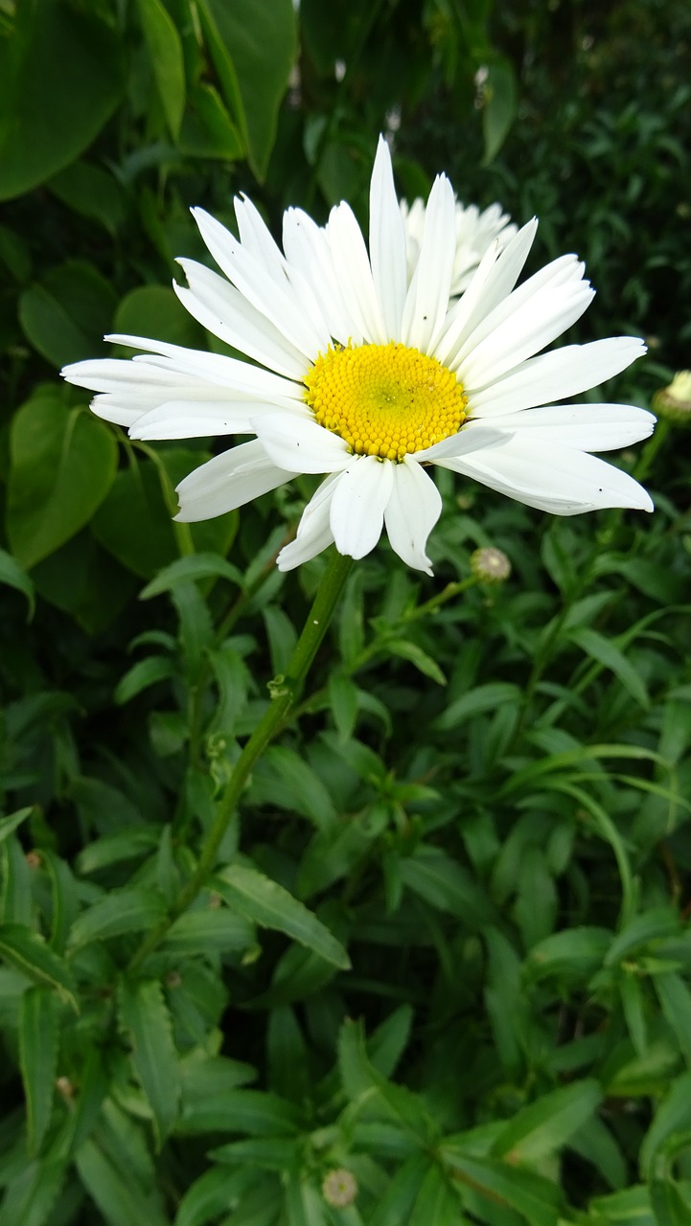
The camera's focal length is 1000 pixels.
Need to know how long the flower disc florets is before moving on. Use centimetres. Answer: ~2.8cm
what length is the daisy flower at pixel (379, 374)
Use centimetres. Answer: ~9.8cm
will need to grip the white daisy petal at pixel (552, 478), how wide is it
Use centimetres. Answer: ~1.0cm
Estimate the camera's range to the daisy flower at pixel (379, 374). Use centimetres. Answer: ~17.6cm
